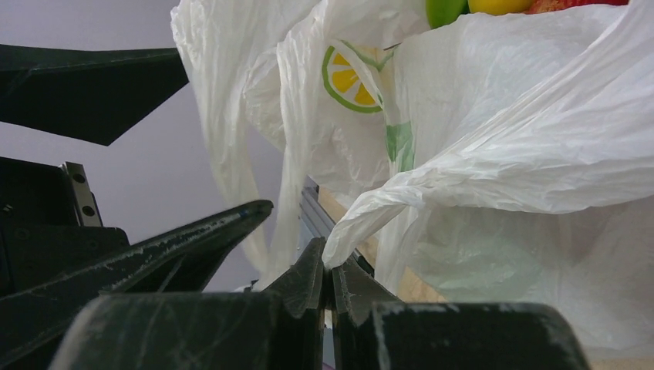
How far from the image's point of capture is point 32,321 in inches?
3.90

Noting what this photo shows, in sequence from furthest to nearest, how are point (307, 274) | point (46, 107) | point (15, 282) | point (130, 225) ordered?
point (130, 225) → point (46, 107) → point (15, 282) → point (307, 274)

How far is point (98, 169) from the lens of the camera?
54.9 centimetres

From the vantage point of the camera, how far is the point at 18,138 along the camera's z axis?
501 millimetres

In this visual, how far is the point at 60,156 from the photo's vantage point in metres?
0.524

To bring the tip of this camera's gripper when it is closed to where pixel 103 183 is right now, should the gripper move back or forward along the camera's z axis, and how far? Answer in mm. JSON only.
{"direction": "forward", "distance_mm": 411}

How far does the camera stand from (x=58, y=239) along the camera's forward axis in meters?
0.143

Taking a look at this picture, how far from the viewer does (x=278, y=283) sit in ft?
0.297

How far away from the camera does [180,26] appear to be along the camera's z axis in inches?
6.02

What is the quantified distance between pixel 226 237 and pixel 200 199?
0.537m

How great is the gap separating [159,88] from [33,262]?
0.093 meters

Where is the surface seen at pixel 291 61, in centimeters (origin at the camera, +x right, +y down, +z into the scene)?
(-1.8, -5.6, 14.7)

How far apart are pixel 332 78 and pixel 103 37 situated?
459 mm

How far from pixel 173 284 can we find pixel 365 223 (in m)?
0.084

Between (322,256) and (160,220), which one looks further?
(160,220)

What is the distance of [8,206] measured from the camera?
0.145m

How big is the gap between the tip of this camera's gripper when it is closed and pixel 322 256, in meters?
0.034

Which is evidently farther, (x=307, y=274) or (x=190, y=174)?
(x=190, y=174)

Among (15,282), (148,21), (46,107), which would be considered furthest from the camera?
(148,21)

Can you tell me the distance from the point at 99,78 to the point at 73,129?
0.117ft

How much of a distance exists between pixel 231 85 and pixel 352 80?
9.6 centimetres

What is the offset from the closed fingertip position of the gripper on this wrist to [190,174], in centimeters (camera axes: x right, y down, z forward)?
(-25.9, -5.4, 46.0)

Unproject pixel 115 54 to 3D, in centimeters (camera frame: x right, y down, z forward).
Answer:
(-9.8, -6.1, 14.9)

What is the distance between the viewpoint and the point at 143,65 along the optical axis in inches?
5.99

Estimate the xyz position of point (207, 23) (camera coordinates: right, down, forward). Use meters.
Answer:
(-0.056, -0.074, 0.147)

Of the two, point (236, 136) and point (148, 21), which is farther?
point (148, 21)

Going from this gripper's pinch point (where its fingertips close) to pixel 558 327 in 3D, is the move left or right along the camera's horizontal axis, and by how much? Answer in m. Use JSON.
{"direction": "right", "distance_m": 0.024}
